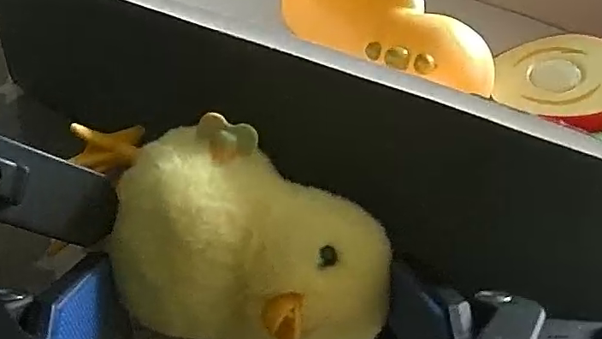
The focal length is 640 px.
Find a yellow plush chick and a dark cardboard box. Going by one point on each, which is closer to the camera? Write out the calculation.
Yellow plush chick: pixel (241, 254), depth ≈ 12.6 cm
Dark cardboard box: pixel (337, 133), depth ≈ 17.1 cm
Compare the depths: 12.6 < 17.1
Closer to the camera: yellow plush chick
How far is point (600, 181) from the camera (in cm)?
13.4
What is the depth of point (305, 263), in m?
0.122
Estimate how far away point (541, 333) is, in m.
0.083
